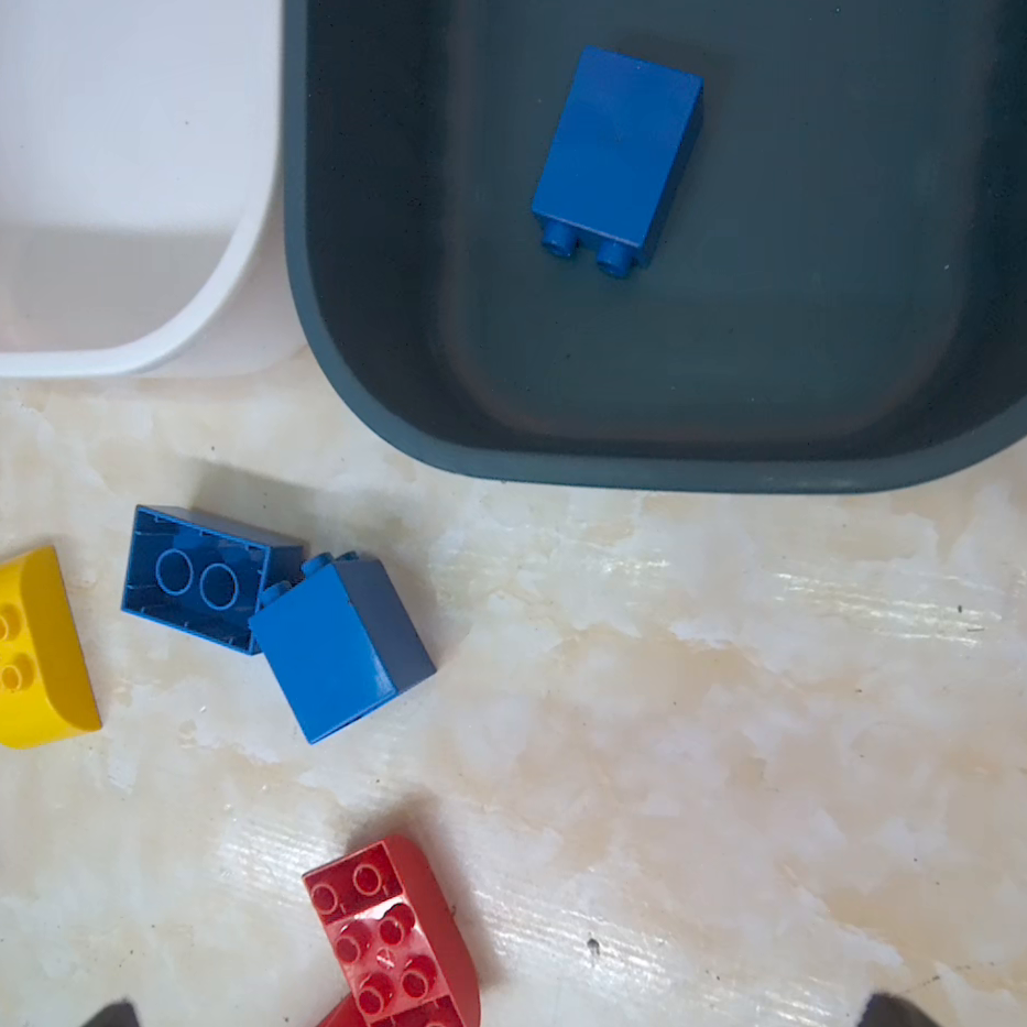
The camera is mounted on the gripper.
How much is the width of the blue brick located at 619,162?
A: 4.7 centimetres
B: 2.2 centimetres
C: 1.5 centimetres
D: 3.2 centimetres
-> D
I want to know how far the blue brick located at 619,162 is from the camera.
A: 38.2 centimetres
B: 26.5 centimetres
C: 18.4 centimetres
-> C
